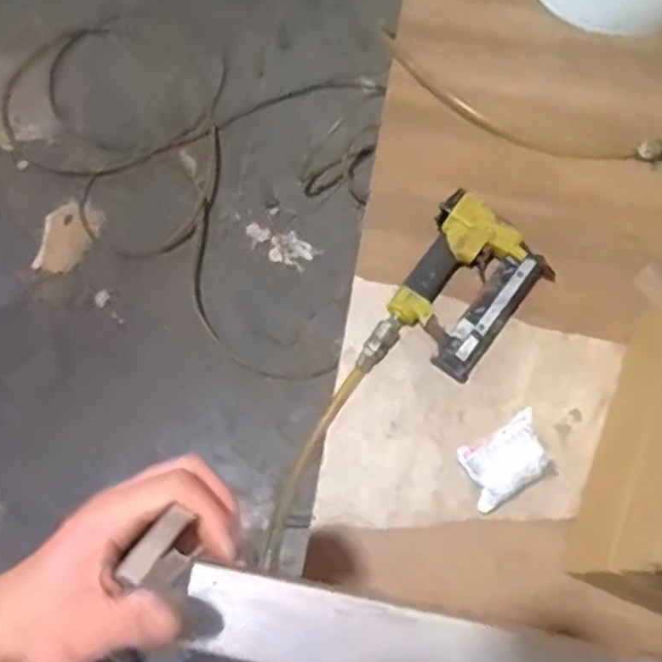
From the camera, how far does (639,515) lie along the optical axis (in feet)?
2.26

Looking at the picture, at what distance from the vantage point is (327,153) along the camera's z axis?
1.53 metres

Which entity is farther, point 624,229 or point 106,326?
point 106,326

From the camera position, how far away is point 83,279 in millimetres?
1432

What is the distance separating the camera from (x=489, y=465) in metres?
0.70

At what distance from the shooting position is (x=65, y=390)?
1.38m

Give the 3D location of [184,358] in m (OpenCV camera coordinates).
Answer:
(-0.296, 0.056, 1.366)

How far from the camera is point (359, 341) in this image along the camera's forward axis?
29.99 inches

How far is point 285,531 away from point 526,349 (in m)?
0.34

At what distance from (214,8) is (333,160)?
0.75m

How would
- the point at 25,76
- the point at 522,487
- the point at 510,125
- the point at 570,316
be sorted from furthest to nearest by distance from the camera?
the point at 25,76 → the point at 510,125 → the point at 570,316 → the point at 522,487

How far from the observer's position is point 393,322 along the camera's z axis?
30.22 inches

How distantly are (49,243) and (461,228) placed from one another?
94.8 cm

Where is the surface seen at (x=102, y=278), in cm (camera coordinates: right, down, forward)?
(-49.4, -11.3, 147.4)

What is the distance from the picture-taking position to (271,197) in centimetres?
148.8

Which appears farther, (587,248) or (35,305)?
(35,305)

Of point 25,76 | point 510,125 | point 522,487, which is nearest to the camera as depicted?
point 522,487

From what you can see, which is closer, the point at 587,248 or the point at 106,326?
the point at 587,248

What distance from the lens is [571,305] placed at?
85.7cm

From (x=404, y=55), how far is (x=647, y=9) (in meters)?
0.31

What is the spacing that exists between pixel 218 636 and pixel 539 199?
0.73 metres

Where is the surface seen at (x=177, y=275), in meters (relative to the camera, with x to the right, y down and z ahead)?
(-0.320, -0.116, 1.420)

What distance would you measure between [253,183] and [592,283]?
2.757 feet
